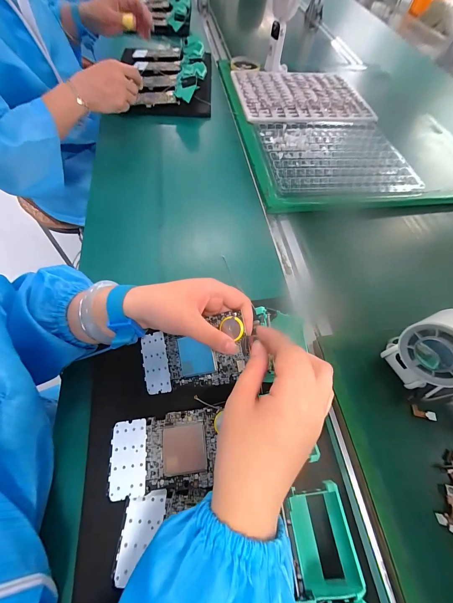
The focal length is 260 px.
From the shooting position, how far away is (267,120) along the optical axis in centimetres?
59.2

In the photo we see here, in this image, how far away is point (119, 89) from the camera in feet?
1.470

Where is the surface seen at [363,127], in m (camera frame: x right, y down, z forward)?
(0.315, -0.400, 0.587)

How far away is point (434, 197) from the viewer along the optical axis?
0.491m

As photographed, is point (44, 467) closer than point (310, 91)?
Yes

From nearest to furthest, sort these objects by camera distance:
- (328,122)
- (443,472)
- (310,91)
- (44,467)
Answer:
(44,467)
(443,472)
(328,122)
(310,91)

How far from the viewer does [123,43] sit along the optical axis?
2.836 ft

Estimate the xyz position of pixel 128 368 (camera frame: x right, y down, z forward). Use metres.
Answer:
(-0.141, 0.096, 0.369)

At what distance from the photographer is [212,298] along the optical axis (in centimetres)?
24.1

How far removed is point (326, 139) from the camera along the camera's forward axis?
555 millimetres

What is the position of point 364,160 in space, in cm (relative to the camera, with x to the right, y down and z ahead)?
(27.5, -28.2, 51.1)

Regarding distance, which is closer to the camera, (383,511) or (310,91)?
(383,511)

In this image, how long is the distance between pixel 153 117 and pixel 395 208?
577 millimetres

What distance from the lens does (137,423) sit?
0.862ft

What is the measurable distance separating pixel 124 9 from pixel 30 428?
82.9 centimetres

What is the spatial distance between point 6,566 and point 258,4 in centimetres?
267.5

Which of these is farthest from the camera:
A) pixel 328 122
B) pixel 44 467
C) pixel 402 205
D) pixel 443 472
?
pixel 328 122

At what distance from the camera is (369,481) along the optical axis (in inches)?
9.79

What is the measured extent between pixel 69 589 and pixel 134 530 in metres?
0.060

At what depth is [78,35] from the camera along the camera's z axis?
1.988 feet

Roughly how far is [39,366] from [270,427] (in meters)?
0.245

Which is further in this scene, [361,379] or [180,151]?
[180,151]

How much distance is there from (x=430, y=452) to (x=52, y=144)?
70.4 cm
